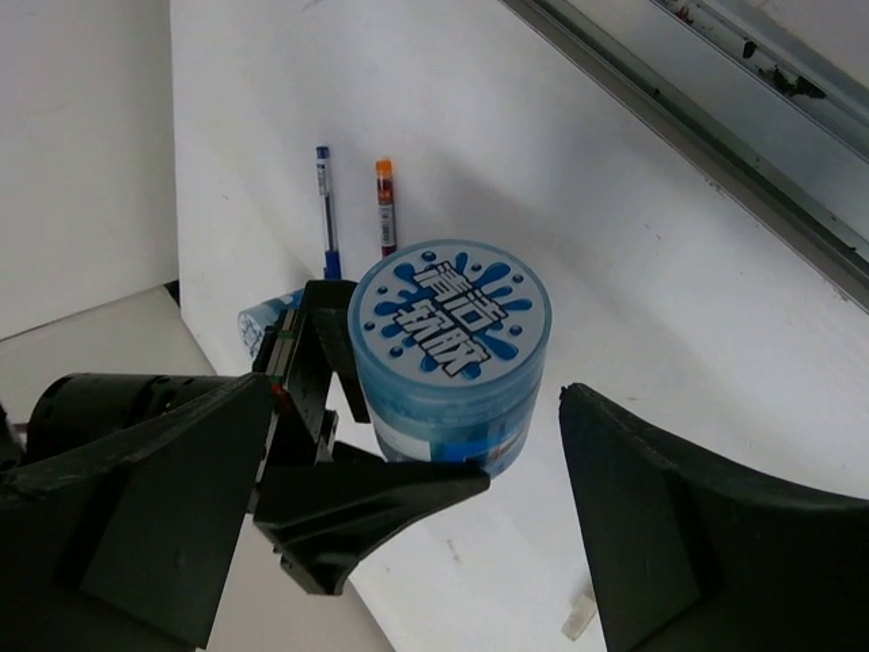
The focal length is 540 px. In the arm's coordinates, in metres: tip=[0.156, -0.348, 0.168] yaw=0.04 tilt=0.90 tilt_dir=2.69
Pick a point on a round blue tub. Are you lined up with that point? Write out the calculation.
Round blue tub: at (450, 348)
Spot straight below the gripper: (675, 259)
Error right in the image ≈ 0.000 m
Error up in the image ≈ 0.009 m (as if seen from straight overhead; perspective puts the point's pixel below the landing spot)
Image right, in the arm's axes = (cos(yaw), sin(yaw)) = (cos(0.04), sin(0.04)) = (0.999, 0.040)
Image up, in the arm's axes = (-sin(yaw), cos(yaw)) = (-0.040, 0.999)
Move = error right × image right + error up × image up = 0.000 × (0.999, 0.040) + 0.009 × (-0.040, 0.999) = (0.000, 0.009) m
New position = tip + move = (0.156, -0.348) + (0.000, 0.009) = (0.156, -0.339) m
Length of the move = √(0.000² + 0.009²) = 0.009 m
Lined up (within 0.02 m)? 0.009 < 0.02, so yes
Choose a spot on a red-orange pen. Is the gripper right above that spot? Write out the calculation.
Red-orange pen: at (386, 204)
Spot straight below the gripper: (675, 259)
Error right in the image ≈ -0.197 m
Error up in the image ≈ -0.013 m (as if seen from straight overhead; perspective puts the point's pixel above the landing spot)
Image right, in the arm's axes = (cos(yaw), sin(yaw)) = (cos(0.04), sin(0.04)) = (0.999, 0.040)
Image up, in the arm's axes = (-sin(yaw), cos(yaw)) = (-0.040, 0.999)
Move = error right × image right + error up × image up = -0.197 × (0.999, 0.040) + (-0.013) × (-0.040, 0.999) = (-0.196, -0.021) m
New position = tip + move = (0.156, -0.348) + (-0.196, -0.021) = (-0.040, -0.369) m
Length of the move = √((-0.196)² + (-0.021)²) = 0.197 m
Lined up (within 0.02 m)? 0.197 ≥ 0.02, so no
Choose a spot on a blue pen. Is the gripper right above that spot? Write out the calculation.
Blue pen: at (327, 212)
Spot straight below the gripper: (675, 259)
Error right in the image ≈ -0.276 m
Error up in the image ≈ -0.036 m (as if seen from straight overhead; perspective puts the point's pixel above the landing spot)
Image right, in the arm's axes = (cos(yaw), sin(yaw)) = (cos(0.04), sin(0.04)) = (0.999, 0.040)
Image up, in the arm's axes = (-sin(yaw), cos(yaw)) = (-0.040, 0.999)
Move = error right × image right + error up × image up = -0.276 × (0.999, 0.040) + (-0.036) × (-0.040, 0.999) = (-0.274, -0.047) m
New position = tip + move = (0.156, -0.348) + (-0.274, -0.047) = (-0.118, -0.395) m
Length of the move = √((-0.274)² + (-0.047)²) = 0.278 m
Lined up (within 0.02 m)? 0.278 ≥ 0.02, so no
